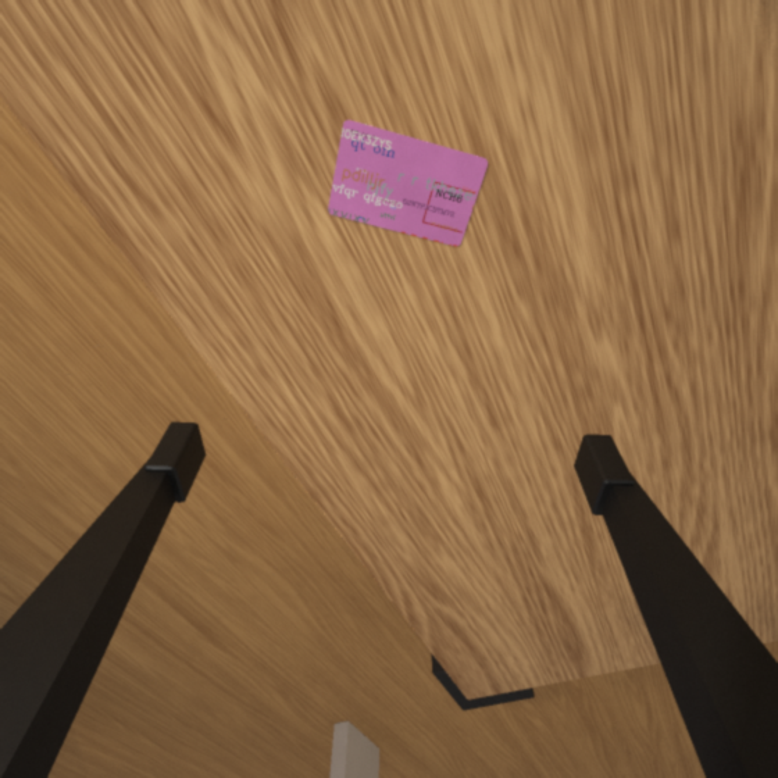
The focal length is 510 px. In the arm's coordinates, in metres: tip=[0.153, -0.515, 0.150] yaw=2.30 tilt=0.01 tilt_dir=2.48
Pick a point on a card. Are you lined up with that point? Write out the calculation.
Card: pixel (404, 184)
Going straight down, the gripper lands at: (393, 198)
Offset right in the picture ≈ 0.006 m
Offset up in the picture ≈ 0.008 m
Picture right, in the arm's axes = (cos(yaw), sin(yaw)) = (cos(2.30), sin(2.30)) = (-0.666, 0.746)
Picture up, in the arm's axes = (-sin(yaw), cos(yaw)) = (-0.746, -0.666)
Move = offset right × picture right + offset up × picture up = 0.006 × (-0.666, 0.746) + 0.008 × (-0.746, -0.666) = (-0.010, -0.001) m
Target = tip + move = (0.153, -0.515) + (-0.010, -0.001) = (0.143, -0.516) m
Distance to move = √((-0.010)² + (-0.001)²) = 0.010 m
Lined up (within 0.02 m)? 0.010 < 0.02, so yes
